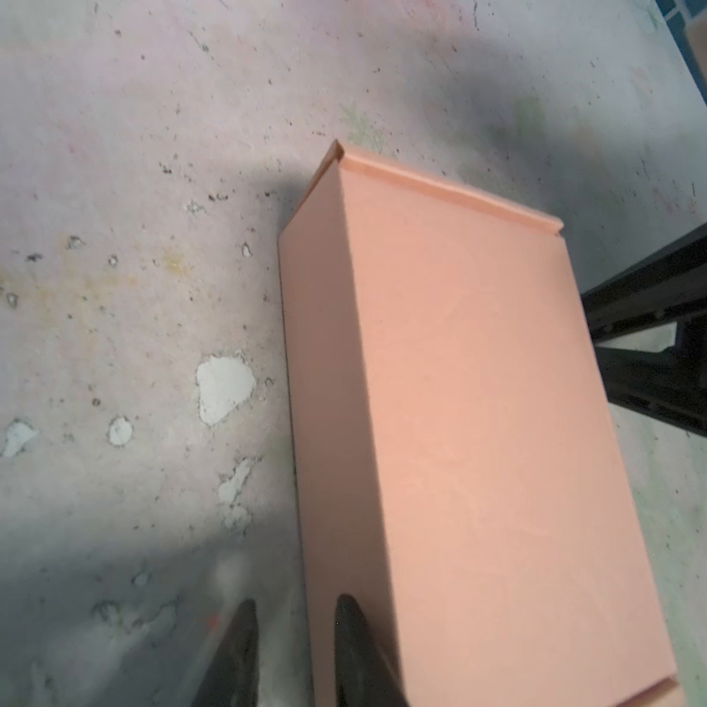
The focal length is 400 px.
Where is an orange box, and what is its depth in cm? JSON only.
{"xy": [469, 514], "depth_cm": 10.3}
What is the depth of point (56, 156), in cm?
12.0
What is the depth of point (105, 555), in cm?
10.2
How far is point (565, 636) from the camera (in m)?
0.106
